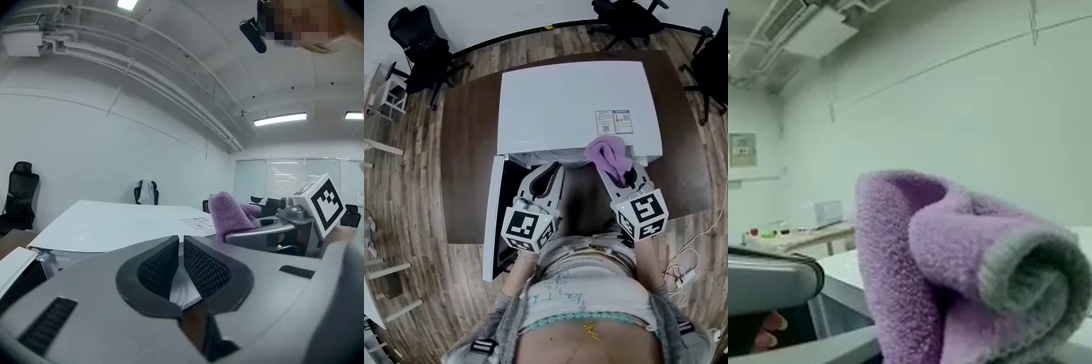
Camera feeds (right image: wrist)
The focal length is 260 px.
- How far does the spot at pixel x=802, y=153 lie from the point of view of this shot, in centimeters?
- I'd estimate 411.0 centimeters.
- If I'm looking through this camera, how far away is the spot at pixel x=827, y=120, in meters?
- 3.600 meters from the camera.
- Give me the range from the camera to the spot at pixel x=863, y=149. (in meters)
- The spot at pixel x=863, y=149 sits about 3.040 meters away.
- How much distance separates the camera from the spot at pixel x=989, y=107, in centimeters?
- Approximately 196.7 centimeters.
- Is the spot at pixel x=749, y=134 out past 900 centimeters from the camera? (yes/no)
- no
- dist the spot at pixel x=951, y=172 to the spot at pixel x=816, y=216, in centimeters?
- Somewhere around 133.7 centimeters.
